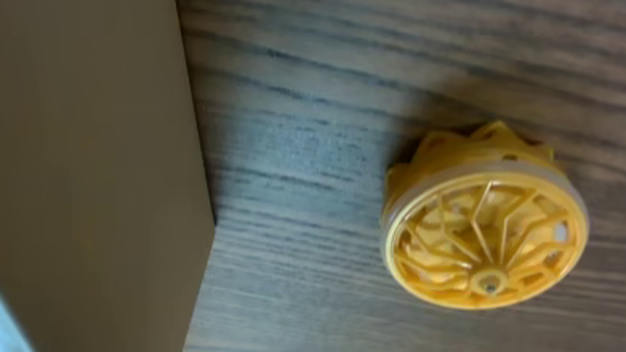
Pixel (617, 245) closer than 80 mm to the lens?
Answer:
no
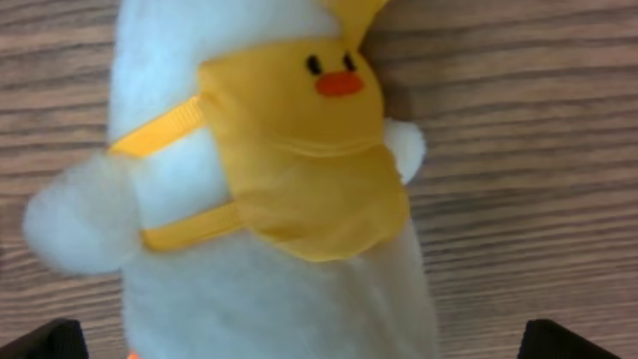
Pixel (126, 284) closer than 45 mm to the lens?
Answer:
no
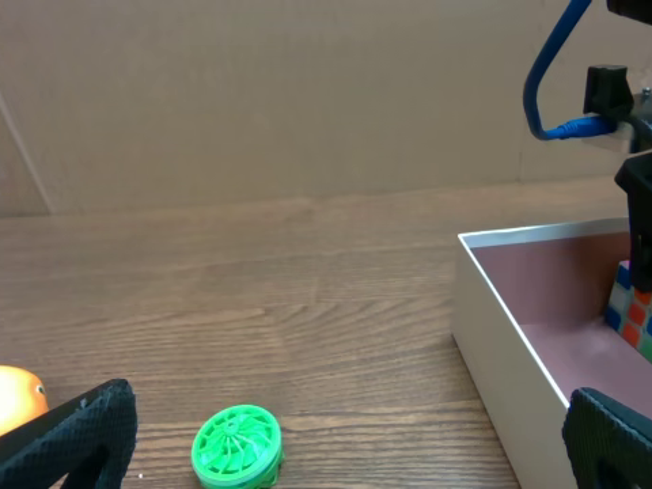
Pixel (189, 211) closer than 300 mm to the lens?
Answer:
no
